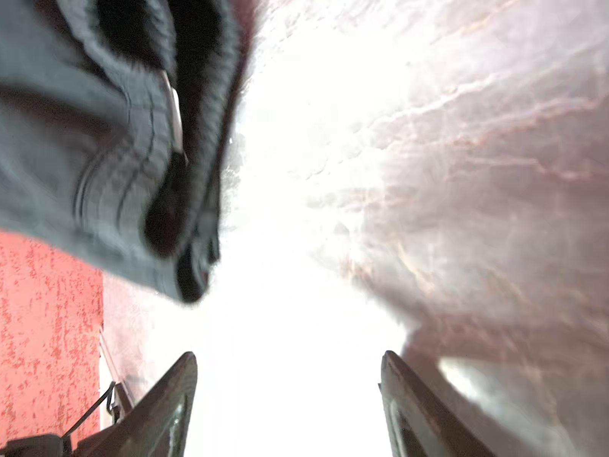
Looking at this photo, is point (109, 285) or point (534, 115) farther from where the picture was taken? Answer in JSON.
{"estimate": "point (109, 285)"}
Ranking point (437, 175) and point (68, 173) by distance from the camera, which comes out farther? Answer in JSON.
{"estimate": "point (68, 173)"}
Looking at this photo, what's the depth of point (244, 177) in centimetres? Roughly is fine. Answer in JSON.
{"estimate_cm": 17}
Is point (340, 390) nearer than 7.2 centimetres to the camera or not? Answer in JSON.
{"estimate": false}
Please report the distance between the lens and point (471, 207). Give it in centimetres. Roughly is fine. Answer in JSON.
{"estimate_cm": 9}
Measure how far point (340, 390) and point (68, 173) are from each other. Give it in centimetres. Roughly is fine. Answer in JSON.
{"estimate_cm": 18}
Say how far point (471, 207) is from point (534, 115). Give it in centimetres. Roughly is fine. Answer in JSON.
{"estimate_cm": 3}
